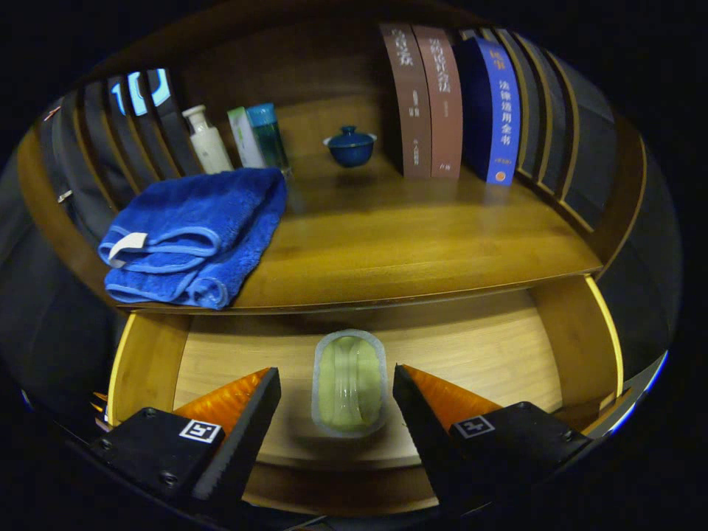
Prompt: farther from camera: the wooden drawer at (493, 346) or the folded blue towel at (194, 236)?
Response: the wooden drawer

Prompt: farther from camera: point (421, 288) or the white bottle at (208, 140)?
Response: the white bottle at (208, 140)

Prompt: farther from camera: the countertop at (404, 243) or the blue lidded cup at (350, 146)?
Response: the blue lidded cup

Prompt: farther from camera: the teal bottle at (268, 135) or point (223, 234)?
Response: the teal bottle at (268, 135)

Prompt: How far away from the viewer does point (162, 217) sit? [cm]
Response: approx. 17.5 cm

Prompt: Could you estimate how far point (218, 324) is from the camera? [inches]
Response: approx. 11.2 in

